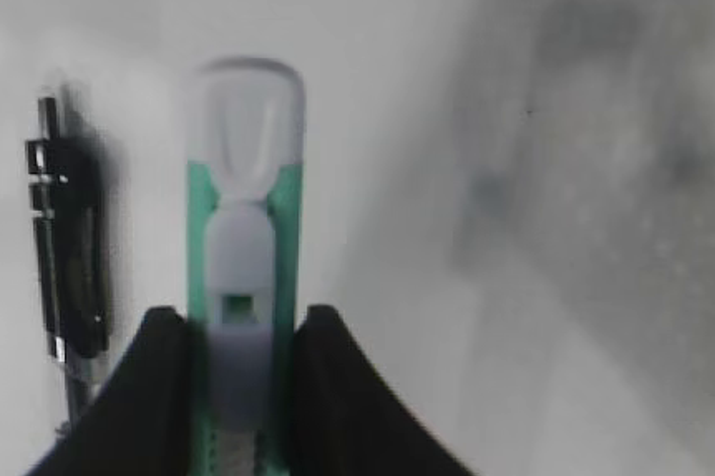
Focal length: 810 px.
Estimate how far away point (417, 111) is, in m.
0.172
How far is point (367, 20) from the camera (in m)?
0.171
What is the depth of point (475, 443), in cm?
18.0
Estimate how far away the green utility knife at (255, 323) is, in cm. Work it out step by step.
Real span ≈ 1.3 cm
Endpoints: (193, 323), (292, 323)
Span in the image = 292 - 193 = 99 px
Distance = focal length × real span / span in the image = 810 × 1.3 / 99 = 10.6 cm
